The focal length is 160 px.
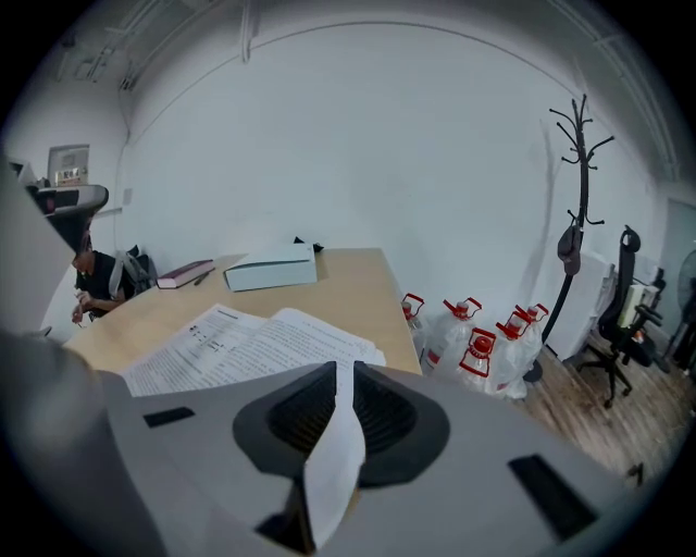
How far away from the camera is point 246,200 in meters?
0.765

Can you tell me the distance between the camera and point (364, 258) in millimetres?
630

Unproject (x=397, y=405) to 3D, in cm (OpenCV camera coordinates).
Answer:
(2.2, 5.5, 6.1)

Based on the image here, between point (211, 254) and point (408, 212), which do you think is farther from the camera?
point (211, 254)

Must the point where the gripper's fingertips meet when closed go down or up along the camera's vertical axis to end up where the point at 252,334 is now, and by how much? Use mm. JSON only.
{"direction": "down", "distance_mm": 27}

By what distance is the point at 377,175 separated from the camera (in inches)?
25.62

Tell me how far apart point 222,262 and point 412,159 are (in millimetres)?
1045

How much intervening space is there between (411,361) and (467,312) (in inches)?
27.76

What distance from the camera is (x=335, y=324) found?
25.8 centimetres

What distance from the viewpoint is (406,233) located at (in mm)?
735

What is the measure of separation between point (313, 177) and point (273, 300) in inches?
24.85

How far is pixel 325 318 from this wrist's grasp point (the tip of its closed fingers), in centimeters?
17.1

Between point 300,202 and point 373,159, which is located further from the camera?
point 300,202

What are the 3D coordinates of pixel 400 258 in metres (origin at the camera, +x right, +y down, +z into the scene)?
(0.265, -0.113, 0.783)

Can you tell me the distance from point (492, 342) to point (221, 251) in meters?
1.476

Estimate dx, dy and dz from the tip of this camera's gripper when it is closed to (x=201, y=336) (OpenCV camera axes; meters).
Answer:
(-0.227, 0.036, 0.099)

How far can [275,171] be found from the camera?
2.260ft

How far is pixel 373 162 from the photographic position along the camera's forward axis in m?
0.629

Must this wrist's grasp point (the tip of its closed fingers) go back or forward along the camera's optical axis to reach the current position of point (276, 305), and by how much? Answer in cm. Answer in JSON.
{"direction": "forward", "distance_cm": 21.5}

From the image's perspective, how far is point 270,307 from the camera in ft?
1.037

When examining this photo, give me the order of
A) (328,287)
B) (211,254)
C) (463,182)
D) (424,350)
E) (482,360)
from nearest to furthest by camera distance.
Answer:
1. (328,287)
2. (482,360)
3. (463,182)
4. (424,350)
5. (211,254)

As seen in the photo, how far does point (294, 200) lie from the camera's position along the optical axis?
0.742 metres

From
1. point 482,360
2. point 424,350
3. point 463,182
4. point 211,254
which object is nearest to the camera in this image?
point 482,360

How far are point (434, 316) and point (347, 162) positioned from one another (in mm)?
894

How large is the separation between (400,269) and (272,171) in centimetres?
81.8

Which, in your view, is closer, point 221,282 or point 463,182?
point 221,282

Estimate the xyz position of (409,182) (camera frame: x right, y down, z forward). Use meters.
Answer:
(0.278, -0.443, 0.643)
